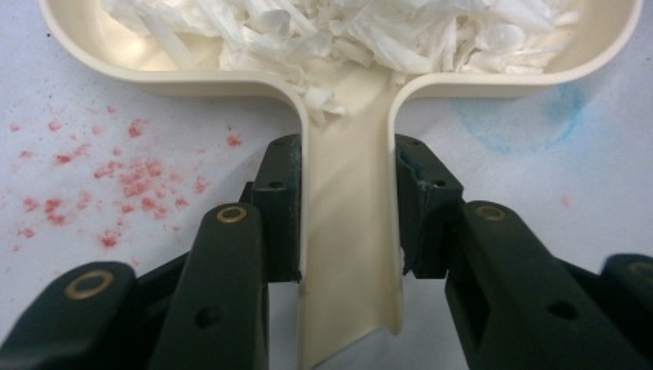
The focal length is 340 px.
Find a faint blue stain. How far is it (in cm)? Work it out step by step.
Position in the image: (519, 127)
Endpoints: (469, 130), (582, 113)
Span in the image = sqrt((582 - 469)^2 + (130 - 113)^2) = 114 px
Actual span ≈ 4.0 cm
Depth = focal length * actual span / span in the image = 340 * 4.0 / 114 = 11.9 cm
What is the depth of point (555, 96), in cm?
11.5
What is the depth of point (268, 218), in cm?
7.1
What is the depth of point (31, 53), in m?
0.111
